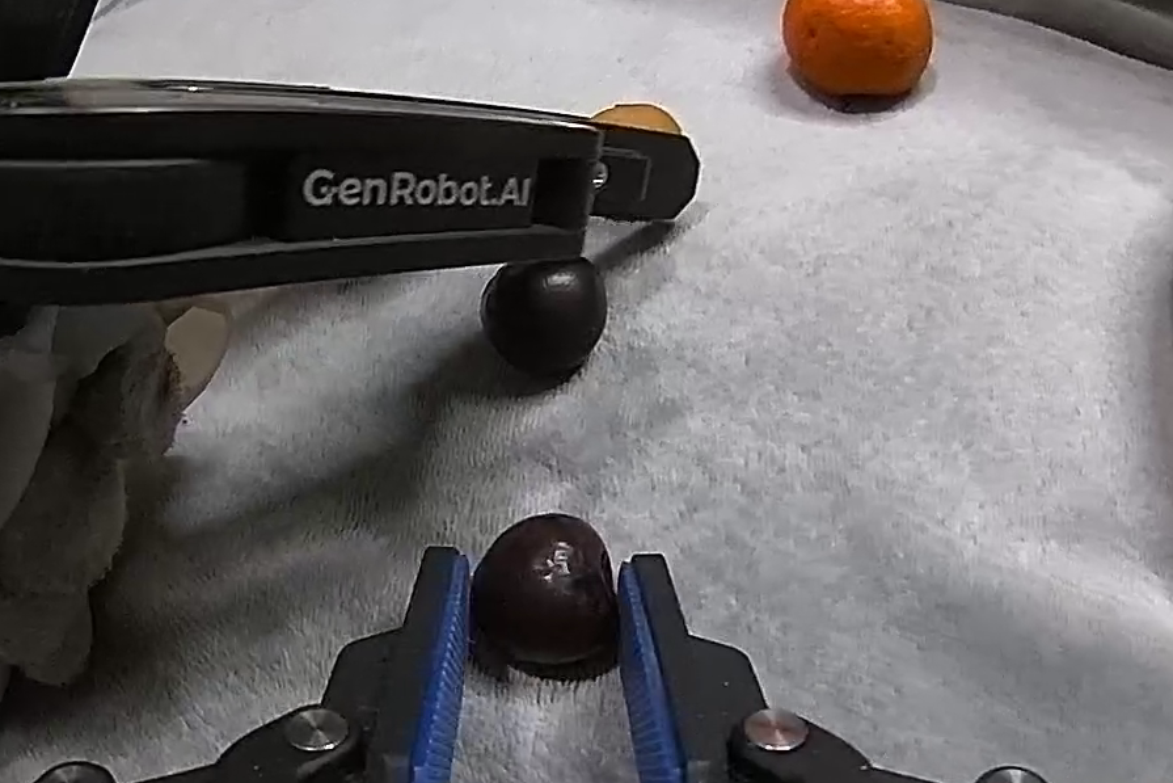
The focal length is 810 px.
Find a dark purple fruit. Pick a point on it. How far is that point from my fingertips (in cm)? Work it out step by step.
Where the fingertips would meet: pixel (539, 595), depth ≈ 12.9 cm
Dark purple fruit: pixel (545, 582), depth ≈ 11.5 cm
Ahead = object depth - fingertip depth = 11.5 - 12.9 = -1.4 cm
Right of the fingertips ≈ 0.1 cm
Down from the fingertips ≈ -0.6 cm
Total distance = √(ahead² + right² + down²) = √((-1.4)² + 0.1² + (-0.6)²) = 1.5 cm
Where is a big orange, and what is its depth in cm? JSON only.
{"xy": [859, 32], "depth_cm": 17.7}
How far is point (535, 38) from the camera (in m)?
0.240
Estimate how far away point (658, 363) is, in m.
0.156
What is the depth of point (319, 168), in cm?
7.8
